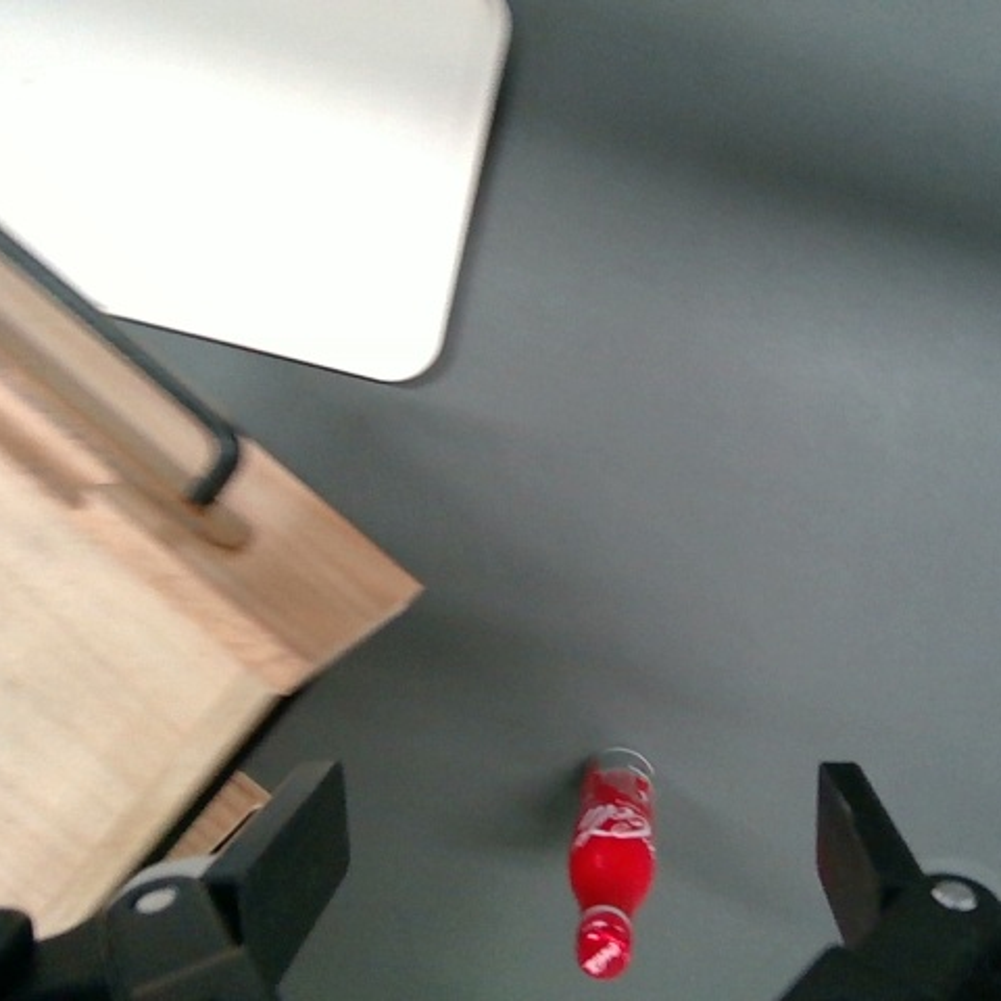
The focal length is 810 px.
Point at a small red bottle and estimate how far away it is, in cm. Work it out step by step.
Location: (609, 864)
Edge pixels: (570, 864), (653, 864)
Apparent size = 653 − 570 = 83 px
Real size ≈ 5.0 cm
Distance = focal length × real size ÷ apparent size = 810 × 5.0 ÷ 83 = 48.8 cm
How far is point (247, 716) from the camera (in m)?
0.305
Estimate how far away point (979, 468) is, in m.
0.562
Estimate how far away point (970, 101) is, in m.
0.530
